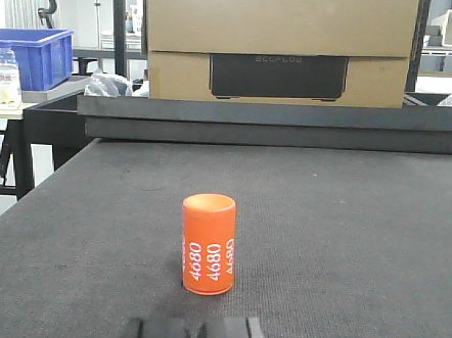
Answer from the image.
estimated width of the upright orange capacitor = 4 cm.
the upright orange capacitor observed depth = 42 cm.
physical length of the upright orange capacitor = 9 cm.
